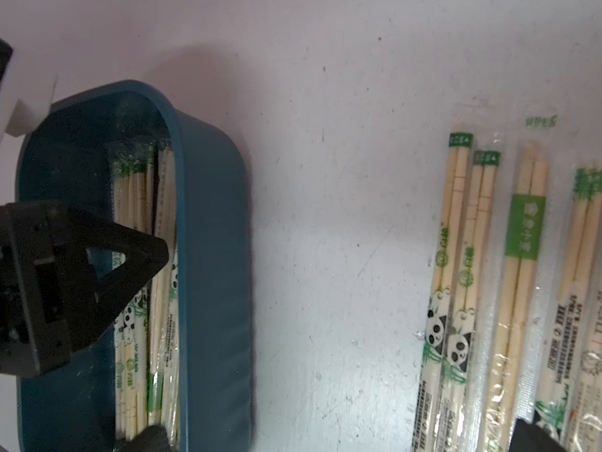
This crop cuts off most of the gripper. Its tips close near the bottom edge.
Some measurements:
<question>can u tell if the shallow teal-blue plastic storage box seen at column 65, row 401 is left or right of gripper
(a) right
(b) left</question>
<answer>(b) left</answer>
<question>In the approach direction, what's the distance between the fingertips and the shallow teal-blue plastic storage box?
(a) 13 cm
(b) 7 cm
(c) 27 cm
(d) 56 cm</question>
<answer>(a) 13 cm</answer>
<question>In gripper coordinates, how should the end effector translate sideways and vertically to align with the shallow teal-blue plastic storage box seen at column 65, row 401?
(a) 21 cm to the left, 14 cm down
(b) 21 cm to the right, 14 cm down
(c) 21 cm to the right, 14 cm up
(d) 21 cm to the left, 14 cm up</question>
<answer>(a) 21 cm to the left, 14 cm down</answer>
